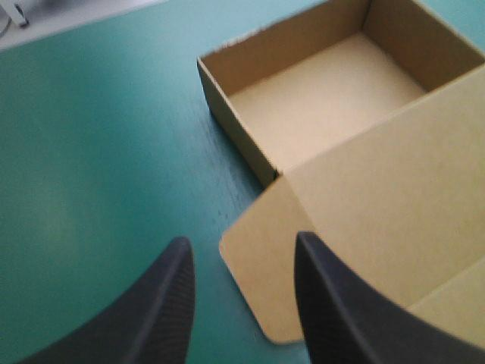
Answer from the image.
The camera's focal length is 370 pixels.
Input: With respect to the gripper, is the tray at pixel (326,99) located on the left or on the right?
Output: Right.
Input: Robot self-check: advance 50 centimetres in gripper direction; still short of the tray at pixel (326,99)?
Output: Nope.
